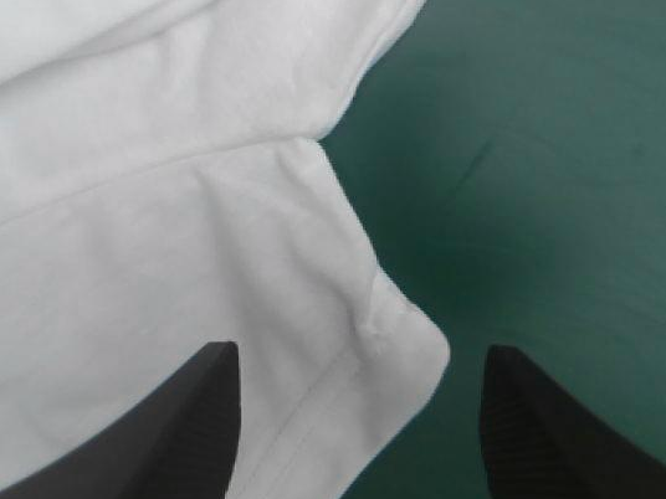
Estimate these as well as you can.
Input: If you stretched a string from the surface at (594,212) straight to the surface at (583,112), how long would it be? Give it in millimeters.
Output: ~25 mm.
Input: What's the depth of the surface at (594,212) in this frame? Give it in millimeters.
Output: ~148 mm.
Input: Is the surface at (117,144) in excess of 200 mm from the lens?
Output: No.
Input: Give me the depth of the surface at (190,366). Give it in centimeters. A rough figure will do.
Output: ~11 cm.
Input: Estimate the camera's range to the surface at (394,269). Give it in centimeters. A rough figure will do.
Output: ~16 cm.
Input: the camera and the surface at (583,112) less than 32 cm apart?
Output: Yes.
